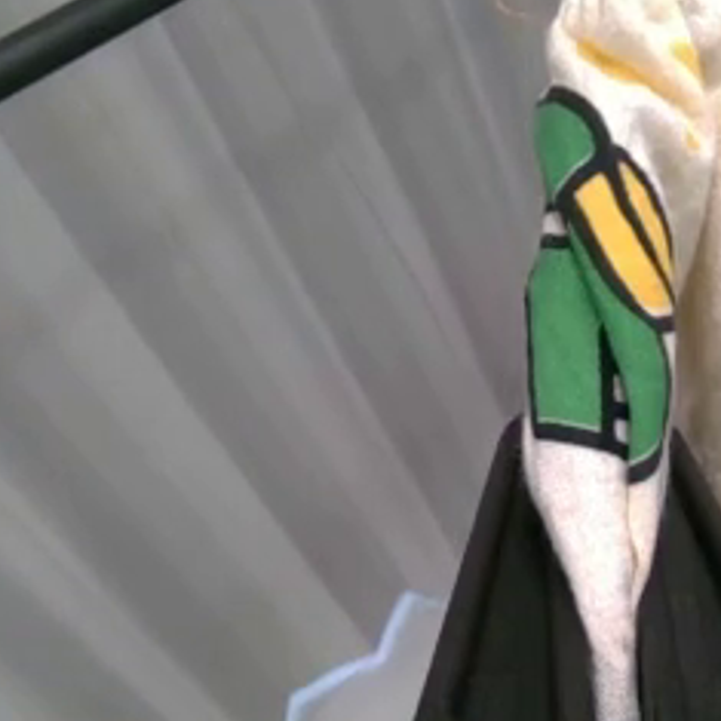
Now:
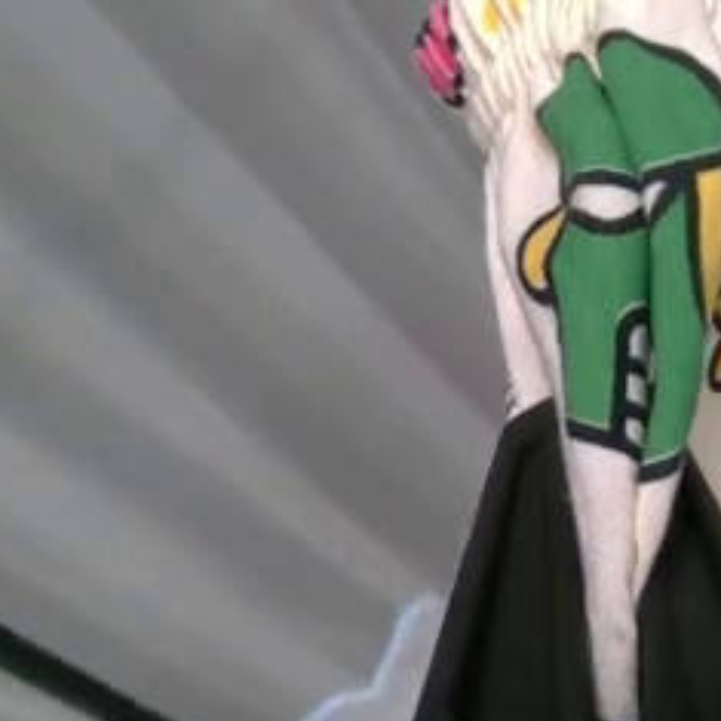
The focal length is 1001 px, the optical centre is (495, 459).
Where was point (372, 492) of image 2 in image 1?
[205, 643]
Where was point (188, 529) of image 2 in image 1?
[11, 662]
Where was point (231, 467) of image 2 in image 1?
[67, 604]
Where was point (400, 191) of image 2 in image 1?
[275, 362]
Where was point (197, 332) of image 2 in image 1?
[58, 468]
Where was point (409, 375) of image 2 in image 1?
[258, 533]
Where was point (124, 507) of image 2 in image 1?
out of view
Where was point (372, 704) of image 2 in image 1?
out of view
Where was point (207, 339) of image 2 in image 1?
[66, 475]
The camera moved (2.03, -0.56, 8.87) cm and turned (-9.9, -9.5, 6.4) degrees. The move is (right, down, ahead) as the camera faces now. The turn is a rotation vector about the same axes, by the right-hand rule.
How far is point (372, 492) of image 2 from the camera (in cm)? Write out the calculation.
Match in image 1: (205, 643)
Lens distortion: small
With the camera's turn undone = (205, 643) rotated by (9.9, 9.5, -6.4) degrees = (393, 485)
Parallax in x = 393 − 372 = 21 px
Pixels from centre = 393 − 495 = -102 px
Depth = (focal length × move right − pixels from centre × move ahead) / parallax = (1001 × 2.03 − (-102) × 8.87) / 21 = (2032.03 − (-904.74)) / 21 = 2936.77 / 21 = 139.8 cm
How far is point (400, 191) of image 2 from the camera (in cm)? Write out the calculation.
Match in image 1: (275, 362)
Lens distortion: small
With the camera's turn undone = (275, 362) rotated by (9.9, 9.5, -6.4) degrees = (421, 203)
Parallax in x = 421 − 400 = 21 px
Pixels from centre = 421 − 495 = -74 px
Depth = (focal length × move right − pixels from centre × move ahead) / parallax = (1001 × 2.03 − (-74) × 8.87) / 21 = (2032.03 − (-656.38)) / 21 = 2688.41 / 21 = 128.0 cm
